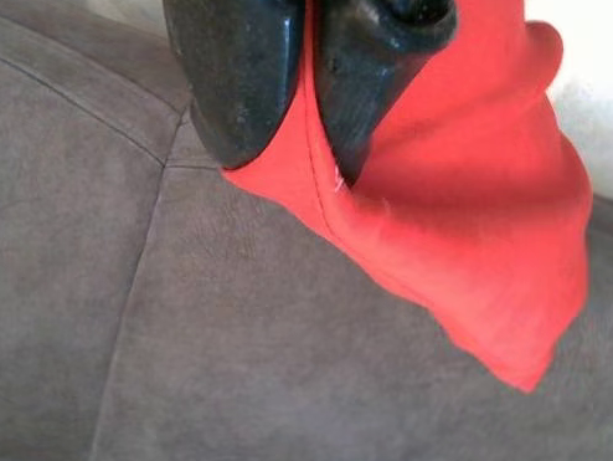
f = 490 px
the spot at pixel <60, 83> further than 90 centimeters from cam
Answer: no
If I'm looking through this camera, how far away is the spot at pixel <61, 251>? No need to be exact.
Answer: about 37 centimeters
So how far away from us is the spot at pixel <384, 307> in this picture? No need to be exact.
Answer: about 38 centimeters
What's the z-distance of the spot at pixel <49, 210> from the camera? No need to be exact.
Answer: about 36 centimeters
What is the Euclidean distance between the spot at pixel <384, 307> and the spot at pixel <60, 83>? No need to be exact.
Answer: about 30 centimeters
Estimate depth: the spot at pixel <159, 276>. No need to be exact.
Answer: about 38 centimeters
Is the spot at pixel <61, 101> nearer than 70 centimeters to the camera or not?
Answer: yes
